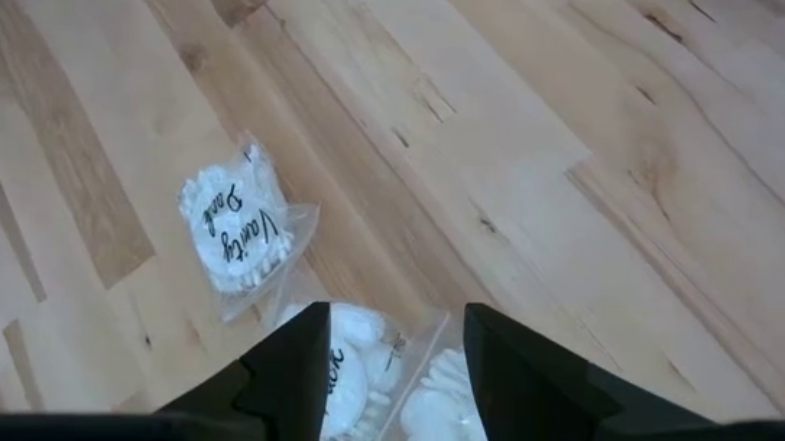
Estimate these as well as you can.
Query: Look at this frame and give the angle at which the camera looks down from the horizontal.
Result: 73 degrees
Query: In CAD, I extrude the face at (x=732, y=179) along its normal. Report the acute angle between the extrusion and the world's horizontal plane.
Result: 90 degrees
